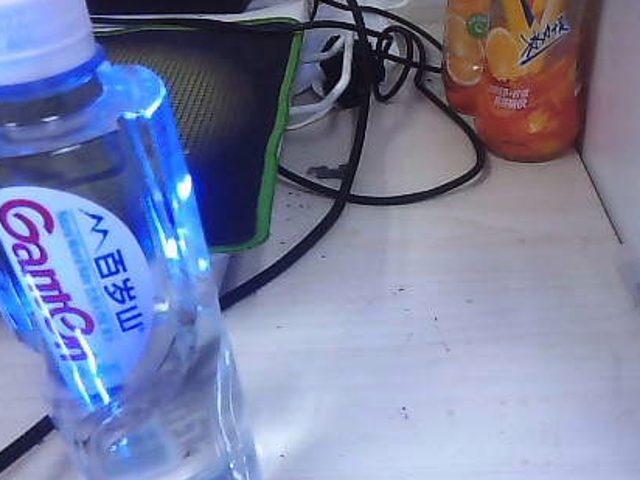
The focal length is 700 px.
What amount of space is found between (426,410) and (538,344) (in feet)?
0.21

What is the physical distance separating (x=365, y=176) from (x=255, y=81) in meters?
0.09

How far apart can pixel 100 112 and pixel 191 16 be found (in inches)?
14.05

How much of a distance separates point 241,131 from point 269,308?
8.6 centimetres

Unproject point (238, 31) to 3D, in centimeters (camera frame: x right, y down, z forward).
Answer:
(-5.0, -13.1, 46.0)

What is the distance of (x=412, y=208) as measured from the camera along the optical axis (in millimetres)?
403

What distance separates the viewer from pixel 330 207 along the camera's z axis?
411 mm

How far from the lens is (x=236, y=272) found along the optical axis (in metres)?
0.37

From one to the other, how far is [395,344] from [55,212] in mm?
184

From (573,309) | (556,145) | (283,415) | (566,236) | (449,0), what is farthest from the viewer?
(449,0)

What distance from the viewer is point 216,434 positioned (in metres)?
0.22

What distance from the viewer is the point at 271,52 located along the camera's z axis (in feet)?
1.40

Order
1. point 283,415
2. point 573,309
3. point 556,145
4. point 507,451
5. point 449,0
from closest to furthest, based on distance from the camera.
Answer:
point 507,451
point 283,415
point 573,309
point 556,145
point 449,0

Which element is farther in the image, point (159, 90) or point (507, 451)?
point (507, 451)

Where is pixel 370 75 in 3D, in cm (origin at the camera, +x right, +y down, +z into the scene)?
(3.6, -11.7, 50.5)

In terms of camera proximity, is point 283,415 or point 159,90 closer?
point 159,90

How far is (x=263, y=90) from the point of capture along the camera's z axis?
384 mm

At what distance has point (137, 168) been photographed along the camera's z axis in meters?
0.17

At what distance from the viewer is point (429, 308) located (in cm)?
33.1

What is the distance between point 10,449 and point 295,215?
193 mm

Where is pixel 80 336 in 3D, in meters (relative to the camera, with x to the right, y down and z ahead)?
(-0.058, 0.024, 0.179)

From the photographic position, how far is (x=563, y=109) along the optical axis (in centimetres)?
41.9

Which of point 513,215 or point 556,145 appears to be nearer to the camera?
point 513,215
